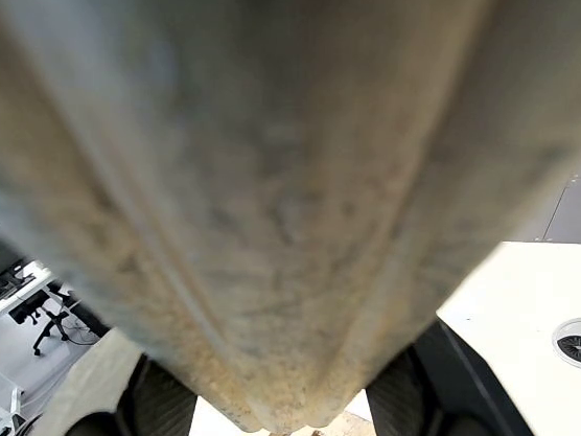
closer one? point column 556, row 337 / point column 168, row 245 point column 168, row 245
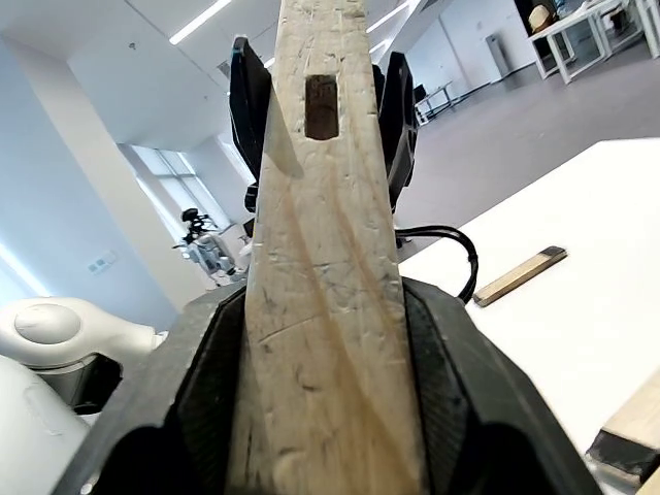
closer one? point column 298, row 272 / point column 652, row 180 point column 298, row 272
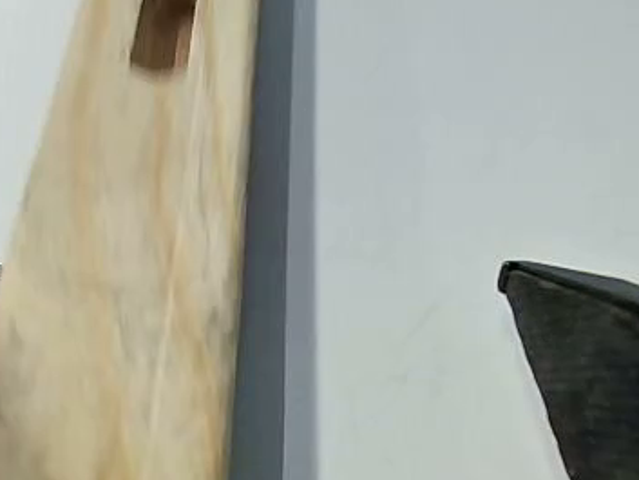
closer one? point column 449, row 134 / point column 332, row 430 point column 332, row 430
